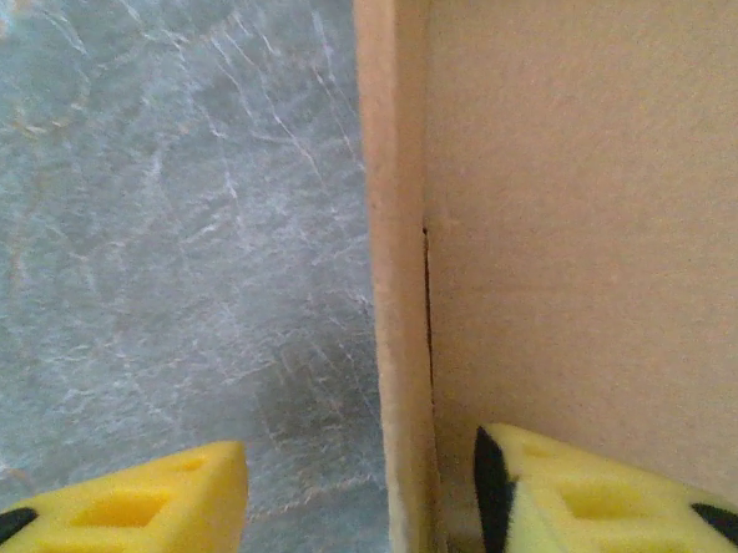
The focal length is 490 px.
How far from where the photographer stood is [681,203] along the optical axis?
0.323 feet

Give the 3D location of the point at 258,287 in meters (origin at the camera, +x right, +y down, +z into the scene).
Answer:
(-0.025, 0.002, 0.112)

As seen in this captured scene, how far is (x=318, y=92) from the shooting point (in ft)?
0.35

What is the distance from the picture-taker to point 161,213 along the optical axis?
0.11m

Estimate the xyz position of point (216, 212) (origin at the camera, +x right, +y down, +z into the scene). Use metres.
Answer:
(-0.035, -0.015, 0.112)

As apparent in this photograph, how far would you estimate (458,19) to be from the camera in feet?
0.33

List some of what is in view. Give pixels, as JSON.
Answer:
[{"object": "upright box wall", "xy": [397, 282]}]

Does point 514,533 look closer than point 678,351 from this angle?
Yes

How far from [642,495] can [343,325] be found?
0.06 m

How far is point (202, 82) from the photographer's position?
0.358 ft

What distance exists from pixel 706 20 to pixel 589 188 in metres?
0.04

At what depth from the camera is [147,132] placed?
0.368 ft

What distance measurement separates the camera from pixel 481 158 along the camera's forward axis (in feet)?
0.34

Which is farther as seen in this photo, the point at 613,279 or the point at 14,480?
the point at 14,480

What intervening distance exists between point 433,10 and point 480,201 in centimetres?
4.1

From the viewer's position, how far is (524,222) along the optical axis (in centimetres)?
10.3

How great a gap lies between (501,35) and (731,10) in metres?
0.04
